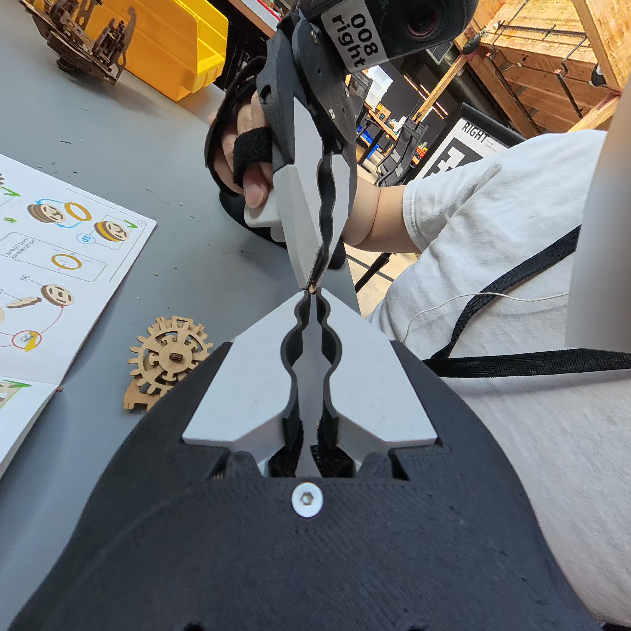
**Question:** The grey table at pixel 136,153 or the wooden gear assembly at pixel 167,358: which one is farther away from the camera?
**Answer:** the grey table

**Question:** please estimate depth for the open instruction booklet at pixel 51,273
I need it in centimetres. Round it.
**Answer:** 16 cm

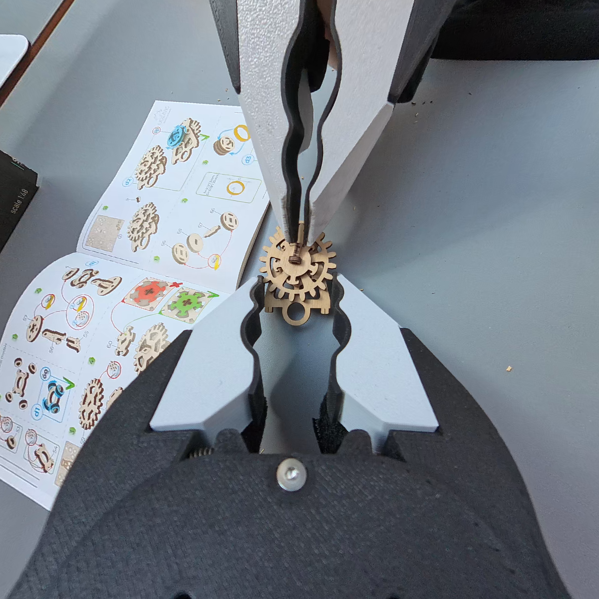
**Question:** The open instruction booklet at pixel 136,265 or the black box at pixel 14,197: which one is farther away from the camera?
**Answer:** the black box

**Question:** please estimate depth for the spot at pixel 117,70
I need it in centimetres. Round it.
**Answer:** 25 cm

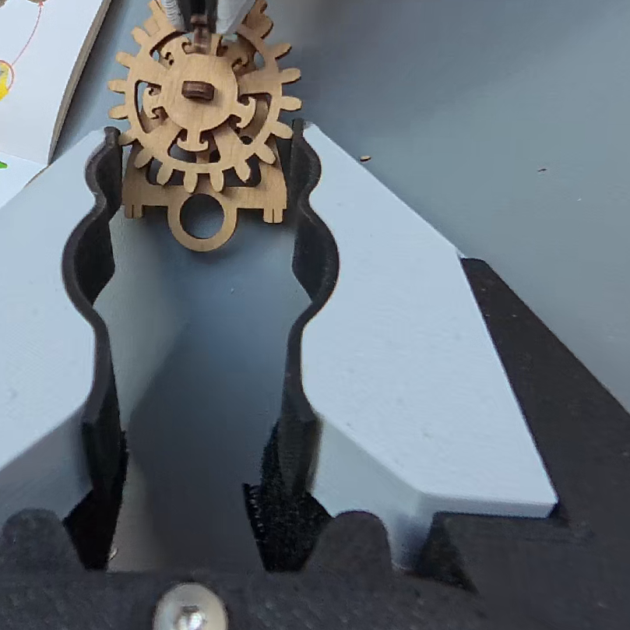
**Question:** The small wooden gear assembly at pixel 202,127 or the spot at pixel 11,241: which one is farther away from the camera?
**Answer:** the small wooden gear assembly at pixel 202,127

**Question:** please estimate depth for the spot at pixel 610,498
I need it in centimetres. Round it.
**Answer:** 7 cm

